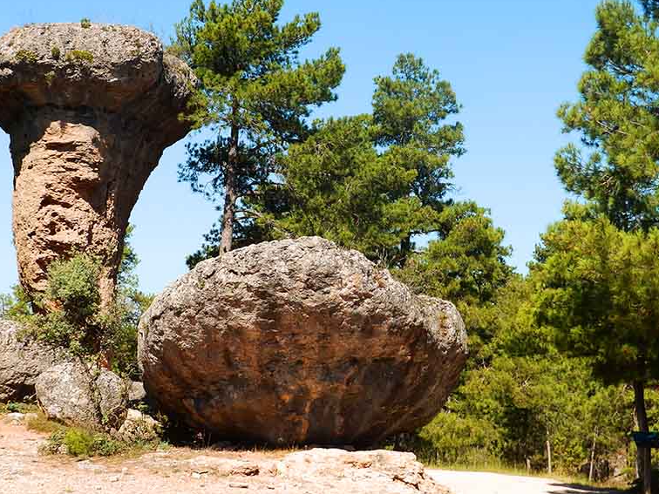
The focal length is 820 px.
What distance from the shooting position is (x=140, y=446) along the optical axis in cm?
1362

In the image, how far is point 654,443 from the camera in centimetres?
1601

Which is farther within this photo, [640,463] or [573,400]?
[573,400]

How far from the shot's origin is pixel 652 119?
15.1 metres

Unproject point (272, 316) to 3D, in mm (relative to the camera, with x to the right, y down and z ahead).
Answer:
(-925, 1125, 13275)

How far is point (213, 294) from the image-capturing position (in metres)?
13.3

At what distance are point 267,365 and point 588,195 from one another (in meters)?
7.12

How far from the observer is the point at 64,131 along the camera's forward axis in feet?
64.4

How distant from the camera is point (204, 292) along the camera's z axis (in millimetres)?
13404

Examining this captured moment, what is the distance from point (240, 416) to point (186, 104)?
10401 millimetres

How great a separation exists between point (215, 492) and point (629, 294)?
7563mm

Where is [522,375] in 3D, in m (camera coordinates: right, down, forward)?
(5.88, 3.90, 25.38)

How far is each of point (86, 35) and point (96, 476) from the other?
38.6 feet

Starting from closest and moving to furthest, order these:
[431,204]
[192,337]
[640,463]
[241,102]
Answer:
[192,337], [640,463], [241,102], [431,204]

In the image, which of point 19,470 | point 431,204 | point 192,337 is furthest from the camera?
point 431,204

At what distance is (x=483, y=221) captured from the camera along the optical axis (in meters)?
31.7

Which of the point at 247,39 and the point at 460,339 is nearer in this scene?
the point at 460,339

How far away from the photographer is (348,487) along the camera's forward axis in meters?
11.5

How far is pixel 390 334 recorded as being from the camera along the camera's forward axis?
13.9 meters

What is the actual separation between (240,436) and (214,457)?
210cm

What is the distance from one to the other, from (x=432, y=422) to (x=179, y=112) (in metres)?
11.9

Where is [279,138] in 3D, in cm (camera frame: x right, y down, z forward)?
(-142, -309, 2310)

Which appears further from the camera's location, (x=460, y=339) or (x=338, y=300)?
(x=460, y=339)
